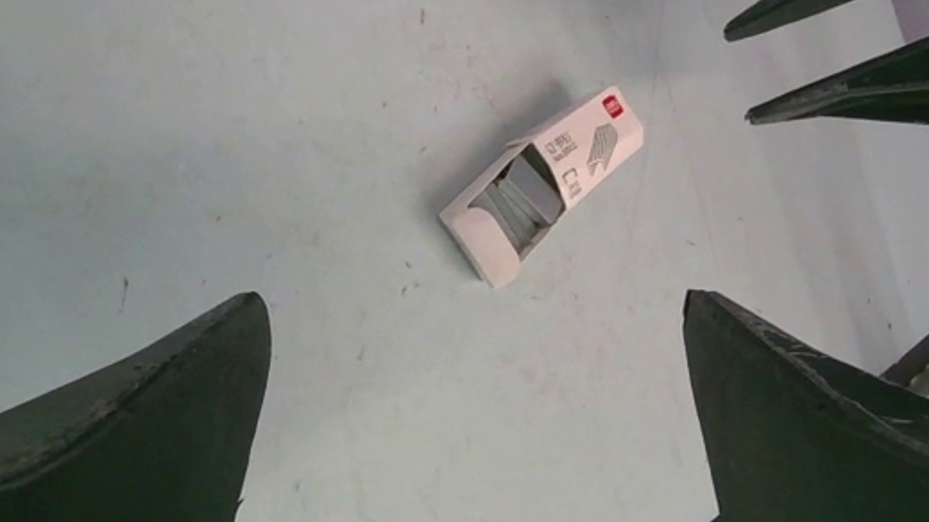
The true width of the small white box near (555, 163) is 0.03 meters.
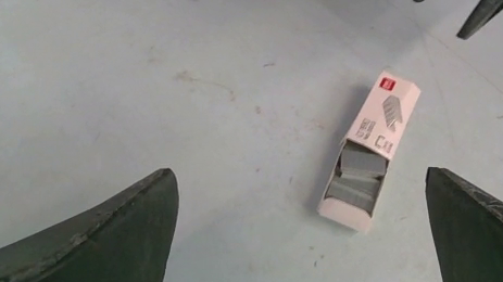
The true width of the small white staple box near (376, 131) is 0.03 meters.
